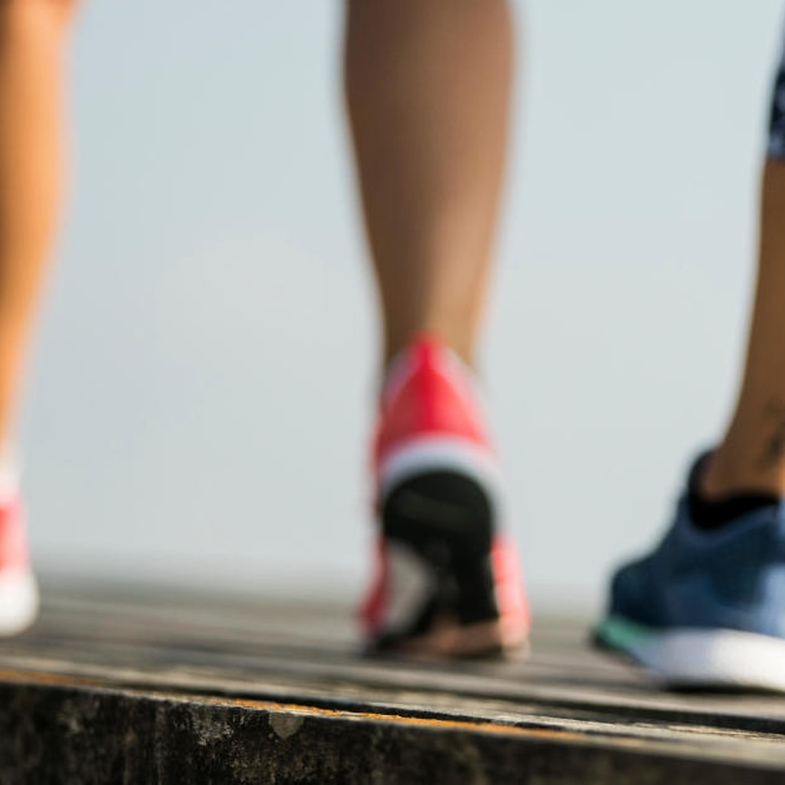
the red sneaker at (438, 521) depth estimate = 1.75 m
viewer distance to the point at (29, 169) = 2.19 m
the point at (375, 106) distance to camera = 1.96 m
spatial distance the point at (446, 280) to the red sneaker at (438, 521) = 0.19 m
